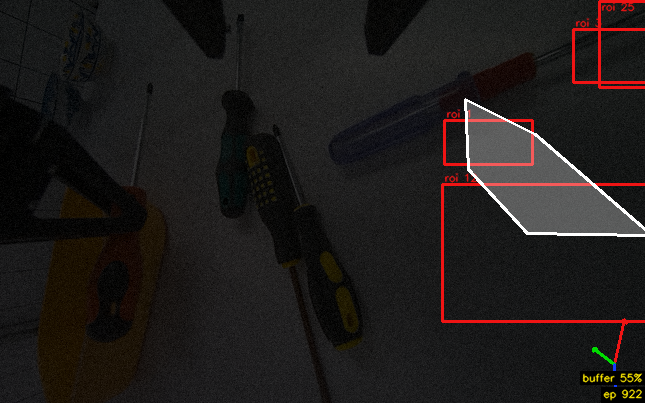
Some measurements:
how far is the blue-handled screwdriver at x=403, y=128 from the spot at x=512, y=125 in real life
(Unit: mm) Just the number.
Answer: 49
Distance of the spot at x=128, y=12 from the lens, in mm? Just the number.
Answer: 420
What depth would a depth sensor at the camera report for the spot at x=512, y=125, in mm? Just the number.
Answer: 130
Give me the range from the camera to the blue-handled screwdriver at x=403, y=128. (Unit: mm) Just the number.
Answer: 143
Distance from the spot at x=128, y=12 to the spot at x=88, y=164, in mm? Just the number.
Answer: 453
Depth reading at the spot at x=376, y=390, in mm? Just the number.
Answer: 155
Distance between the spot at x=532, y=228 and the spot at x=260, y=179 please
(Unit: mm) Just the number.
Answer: 154
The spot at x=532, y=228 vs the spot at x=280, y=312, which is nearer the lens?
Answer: spot at x=532, y=228
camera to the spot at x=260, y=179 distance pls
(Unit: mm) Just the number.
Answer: 181
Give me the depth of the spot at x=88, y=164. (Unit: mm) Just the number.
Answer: 142
